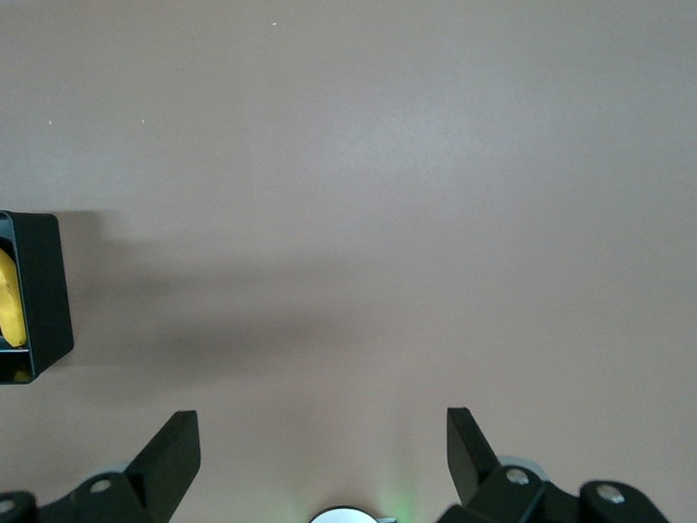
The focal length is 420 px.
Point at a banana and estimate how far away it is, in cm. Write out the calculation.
Position in the image: (13, 327)
Opposite edges: (3, 250), (15, 347)
Size in pixels = √((15 − 3)² + (347 − 250)²) = 98 px
Real size ≈ 13.9 cm
Distance = focal length × real size ÷ size in pixels = 420 × 13.9 ÷ 98 = 59.6 cm
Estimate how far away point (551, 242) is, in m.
0.66
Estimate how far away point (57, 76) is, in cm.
61.8
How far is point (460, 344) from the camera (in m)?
0.68
